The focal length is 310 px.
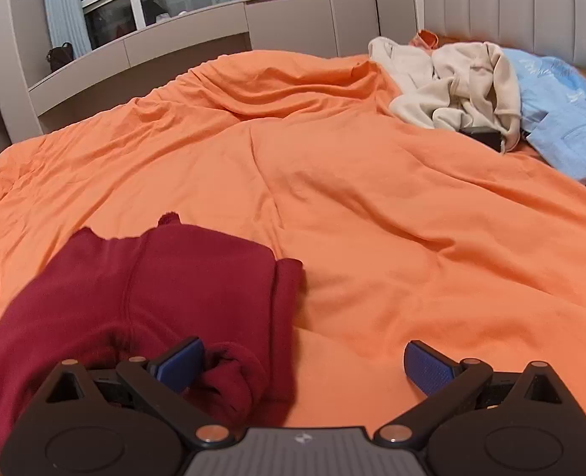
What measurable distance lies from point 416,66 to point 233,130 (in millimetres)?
481

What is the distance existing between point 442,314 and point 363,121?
0.382 metres

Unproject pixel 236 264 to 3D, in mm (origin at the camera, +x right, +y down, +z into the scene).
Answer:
(-38, 17, 208)

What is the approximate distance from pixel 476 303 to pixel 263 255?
0.523 feet

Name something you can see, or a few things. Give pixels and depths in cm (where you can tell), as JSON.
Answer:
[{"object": "cream garment", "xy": [457, 85], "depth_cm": 47.0}, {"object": "light blue cloth", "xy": [571, 118]}, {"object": "window", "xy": [153, 5]}, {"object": "grey padded headboard", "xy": [532, 13]}]

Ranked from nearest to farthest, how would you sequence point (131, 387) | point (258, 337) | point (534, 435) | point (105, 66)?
1. point (534, 435)
2. point (131, 387)
3. point (258, 337)
4. point (105, 66)

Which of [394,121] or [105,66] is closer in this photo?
[394,121]

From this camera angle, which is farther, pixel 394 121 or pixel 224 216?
pixel 394 121

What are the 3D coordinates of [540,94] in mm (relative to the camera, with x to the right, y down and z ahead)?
(408, -258, 360)

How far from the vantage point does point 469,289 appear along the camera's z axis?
21.5cm

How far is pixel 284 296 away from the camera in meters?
0.183

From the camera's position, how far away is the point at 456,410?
0.197 feet

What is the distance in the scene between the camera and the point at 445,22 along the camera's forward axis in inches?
37.91

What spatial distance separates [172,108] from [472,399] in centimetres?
89.8

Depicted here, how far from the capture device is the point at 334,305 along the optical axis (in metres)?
0.235

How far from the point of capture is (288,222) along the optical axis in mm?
345

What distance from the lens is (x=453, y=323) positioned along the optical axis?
186 millimetres
